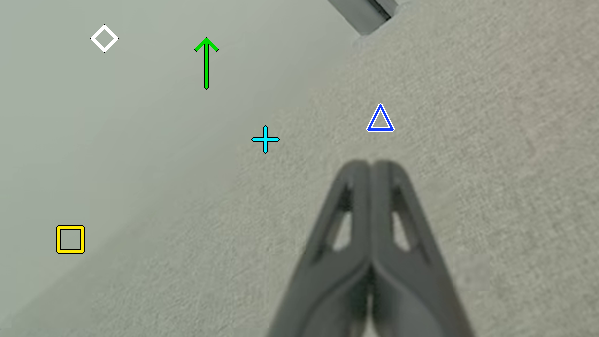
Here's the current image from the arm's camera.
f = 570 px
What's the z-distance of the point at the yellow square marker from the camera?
1028 mm
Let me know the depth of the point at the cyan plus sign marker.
427 mm
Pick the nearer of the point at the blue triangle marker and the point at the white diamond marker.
the point at the blue triangle marker
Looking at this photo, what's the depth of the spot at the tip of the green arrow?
751 mm
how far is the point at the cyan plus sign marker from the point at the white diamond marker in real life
429 mm
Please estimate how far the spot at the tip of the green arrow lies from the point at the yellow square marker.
481 mm
